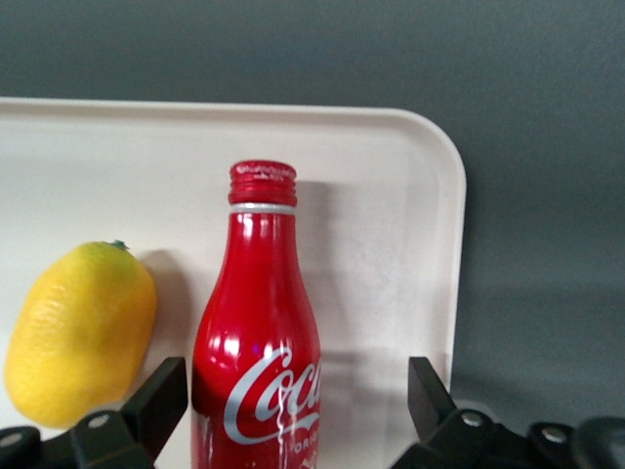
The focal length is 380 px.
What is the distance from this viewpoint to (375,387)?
18.1cm

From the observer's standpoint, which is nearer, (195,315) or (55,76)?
(195,315)

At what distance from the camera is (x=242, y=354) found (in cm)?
13.2

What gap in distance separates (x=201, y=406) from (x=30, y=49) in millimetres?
227

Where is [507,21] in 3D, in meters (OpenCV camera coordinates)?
(0.095, -0.106, 0.185)

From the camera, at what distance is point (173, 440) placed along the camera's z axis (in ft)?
0.631

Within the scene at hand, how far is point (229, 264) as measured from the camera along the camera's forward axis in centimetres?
14.7

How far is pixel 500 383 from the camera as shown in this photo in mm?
173

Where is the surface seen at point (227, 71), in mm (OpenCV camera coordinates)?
(-48, -88, 202)

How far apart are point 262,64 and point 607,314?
20.7 cm

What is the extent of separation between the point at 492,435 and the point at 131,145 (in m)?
0.210

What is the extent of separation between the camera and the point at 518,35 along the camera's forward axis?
7.25 inches

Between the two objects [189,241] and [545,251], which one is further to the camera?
[189,241]

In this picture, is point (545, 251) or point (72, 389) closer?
point (72, 389)

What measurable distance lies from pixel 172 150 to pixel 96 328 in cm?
9.8

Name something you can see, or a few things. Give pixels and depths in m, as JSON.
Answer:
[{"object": "bottle", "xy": [258, 341], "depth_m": 0.133}, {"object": "tray", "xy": [409, 225], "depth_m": 0.184}]

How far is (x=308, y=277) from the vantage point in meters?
0.189

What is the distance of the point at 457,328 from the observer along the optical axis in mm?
179
